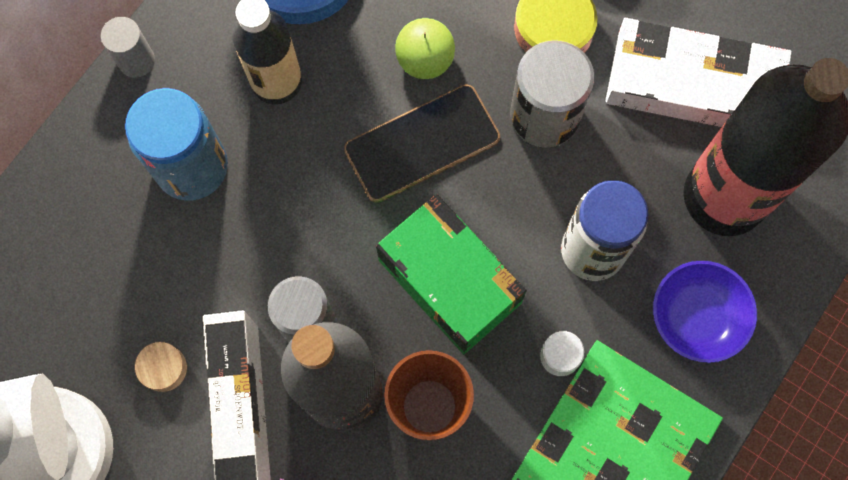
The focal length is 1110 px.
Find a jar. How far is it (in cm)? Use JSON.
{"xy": [604, 230], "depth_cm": 99.2}
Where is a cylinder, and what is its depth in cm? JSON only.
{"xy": [562, 353], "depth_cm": 107.6}
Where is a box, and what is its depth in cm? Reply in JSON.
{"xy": [450, 273], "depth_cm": 106.1}
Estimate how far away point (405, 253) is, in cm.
106.6
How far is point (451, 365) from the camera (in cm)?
101.7
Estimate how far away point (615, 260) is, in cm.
103.8
